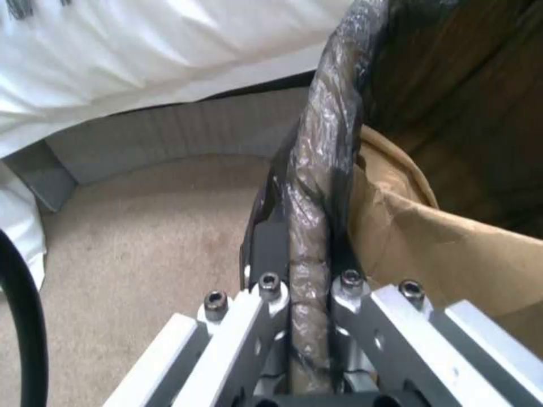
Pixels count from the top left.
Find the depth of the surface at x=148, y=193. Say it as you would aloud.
seventy-eight centimetres
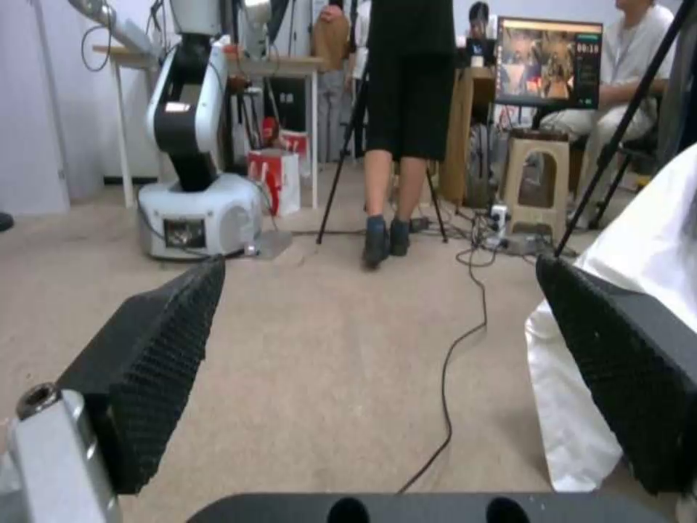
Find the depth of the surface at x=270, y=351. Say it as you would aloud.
one hundred nine centimetres
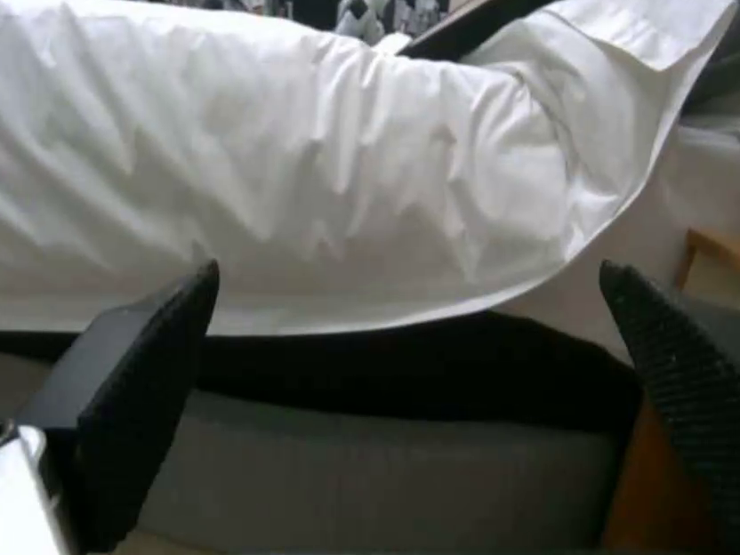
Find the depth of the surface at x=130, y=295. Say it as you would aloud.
fifty-one centimetres
